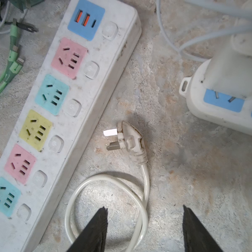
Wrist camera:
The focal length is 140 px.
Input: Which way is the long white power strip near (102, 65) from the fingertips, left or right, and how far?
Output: Seen from the wrist camera, the long white power strip near (102, 65) is offset from the fingertips by 42 millimeters to the left.
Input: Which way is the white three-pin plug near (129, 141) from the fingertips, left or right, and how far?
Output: Seen from the wrist camera, the white three-pin plug near (129, 141) is offset from the fingertips by 13 millimeters to the left.
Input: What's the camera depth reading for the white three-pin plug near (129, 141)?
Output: The depth of the white three-pin plug near (129, 141) is 147 millimeters.
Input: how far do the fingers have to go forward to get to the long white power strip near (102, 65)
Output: The axial distance from the jaws to the long white power strip near (102, 65) is 103 millimeters.
